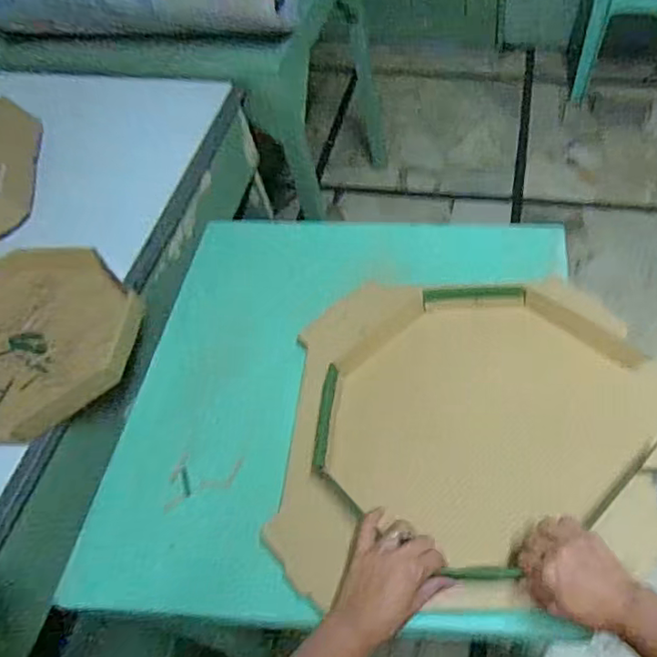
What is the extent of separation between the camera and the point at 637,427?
0.738 metres

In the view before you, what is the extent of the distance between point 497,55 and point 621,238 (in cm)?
102.9

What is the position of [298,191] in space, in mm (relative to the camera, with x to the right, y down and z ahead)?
(-53, -328, 1436)

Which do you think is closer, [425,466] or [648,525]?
[425,466]

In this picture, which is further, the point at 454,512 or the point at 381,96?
the point at 381,96

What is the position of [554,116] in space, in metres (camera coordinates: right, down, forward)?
(0.866, -0.804, 2.068)

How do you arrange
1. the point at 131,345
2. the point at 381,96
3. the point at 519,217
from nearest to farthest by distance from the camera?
the point at 131,345, the point at 519,217, the point at 381,96

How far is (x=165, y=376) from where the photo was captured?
84.5cm

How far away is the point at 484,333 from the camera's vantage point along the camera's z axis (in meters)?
0.798

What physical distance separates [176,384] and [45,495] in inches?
7.95

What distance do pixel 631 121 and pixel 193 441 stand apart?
2.003 meters

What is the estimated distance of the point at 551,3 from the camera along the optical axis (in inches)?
82.68

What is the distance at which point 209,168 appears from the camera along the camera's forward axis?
3.769 ft

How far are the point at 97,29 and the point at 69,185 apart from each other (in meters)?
0.347

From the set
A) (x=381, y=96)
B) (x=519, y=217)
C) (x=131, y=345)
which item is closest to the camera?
(x=131, y=345)

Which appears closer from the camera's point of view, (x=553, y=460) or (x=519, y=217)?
(x=553, y=460)

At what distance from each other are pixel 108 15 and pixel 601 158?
1.512 meters

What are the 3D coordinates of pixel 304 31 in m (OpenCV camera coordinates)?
(-0.037, -0.657, 1.324)

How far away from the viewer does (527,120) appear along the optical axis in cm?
212.3

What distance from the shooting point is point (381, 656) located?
1.148 metres

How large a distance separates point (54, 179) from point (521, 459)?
0.971 m

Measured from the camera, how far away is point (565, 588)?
0.489 m

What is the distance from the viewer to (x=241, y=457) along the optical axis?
80.8cm
